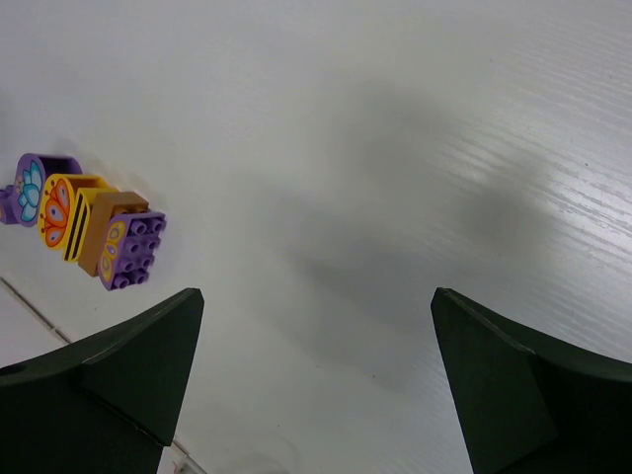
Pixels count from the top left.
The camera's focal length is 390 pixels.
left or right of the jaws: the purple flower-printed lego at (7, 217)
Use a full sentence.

Relative to my fingers, the purple flower-printed lego at (7, 217) is on my left.

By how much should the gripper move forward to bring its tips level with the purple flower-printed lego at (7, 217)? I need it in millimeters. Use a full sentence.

The approach-axis offset between the TCP and the purple flower-printed lego at (7, 217) is 158 millimeters.

